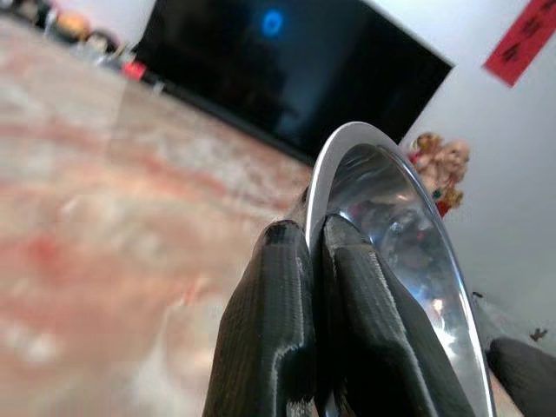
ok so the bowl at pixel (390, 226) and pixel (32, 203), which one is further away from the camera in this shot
pixel (32, 203)
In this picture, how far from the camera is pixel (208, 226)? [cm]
39.2 cm
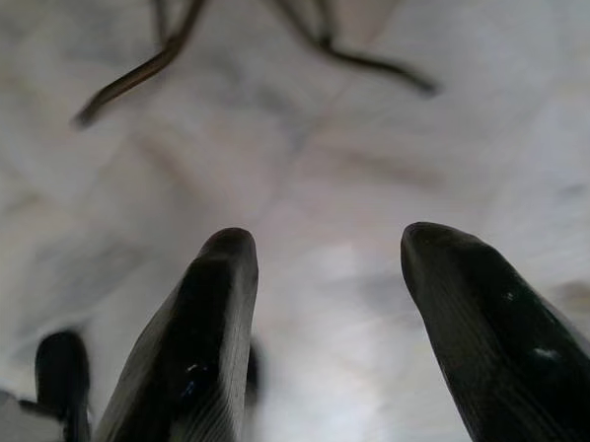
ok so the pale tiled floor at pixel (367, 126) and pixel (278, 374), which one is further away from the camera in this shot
the pale tiled floor at pixel (367, 126)
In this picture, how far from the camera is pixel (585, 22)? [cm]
76.1 cm
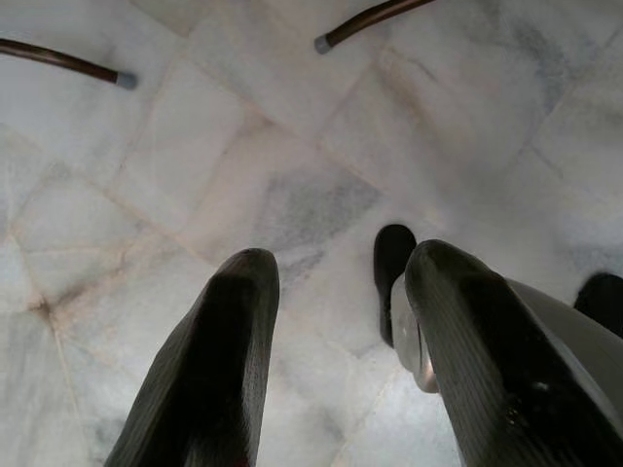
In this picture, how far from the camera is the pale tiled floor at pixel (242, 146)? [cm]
65.5 cm
